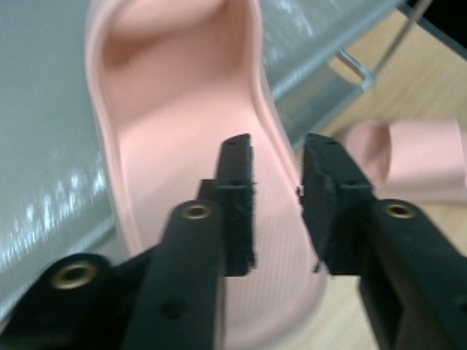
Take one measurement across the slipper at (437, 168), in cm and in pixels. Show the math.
Physical span: about 9.7 cm
Opposite edges: (435, 201), (440, 121)
Span in the image = sqrt((440 - 435)^2 + (201 - 121)^2) = 80 px
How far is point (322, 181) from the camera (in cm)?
9.2
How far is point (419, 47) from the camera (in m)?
0.515
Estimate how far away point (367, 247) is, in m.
0.080
